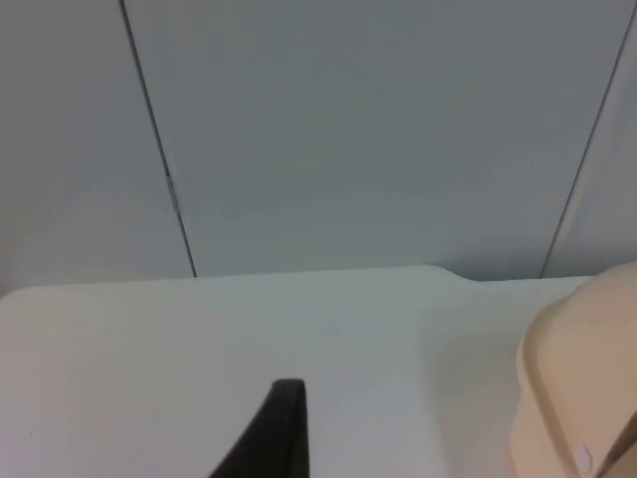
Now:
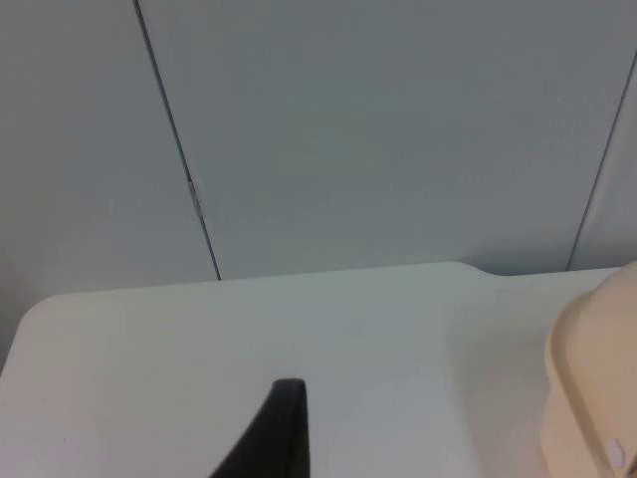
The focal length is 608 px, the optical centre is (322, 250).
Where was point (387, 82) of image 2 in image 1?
[370, 83]
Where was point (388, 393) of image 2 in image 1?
[361, 395]
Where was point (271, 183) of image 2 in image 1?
[250, 180]
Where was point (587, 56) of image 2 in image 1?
[568, 66]
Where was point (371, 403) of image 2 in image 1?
[343, 405]
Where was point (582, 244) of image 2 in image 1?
[557, 252]
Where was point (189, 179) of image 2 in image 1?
[167, 173]
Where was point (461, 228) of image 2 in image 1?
[438, 232]
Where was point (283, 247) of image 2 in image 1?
[260, 245]
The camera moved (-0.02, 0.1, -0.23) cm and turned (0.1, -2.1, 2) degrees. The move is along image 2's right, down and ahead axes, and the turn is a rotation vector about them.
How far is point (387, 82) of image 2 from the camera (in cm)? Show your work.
Same point in image 1: (370, 83)
Lens distortion: small
Without the rotation = (370, 83) rotated by (-0.1, 2.1, -2) degrees = (387, 82)
Shift in x = 387 - 387 = 0 px, too small to triangulate
Depth by eye: about 51.7 cm
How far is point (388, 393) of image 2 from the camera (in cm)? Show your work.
Same point in image 1: (361, 395)
Lens distortion: small
Without the rotation = (361, 395) rotated by (-0.1, 2.1, -2) degrees = (389, 395)
Shift in y = 395 - 393 = 2 px, too small to triangulate
Depth by eye: about 57.8 cm
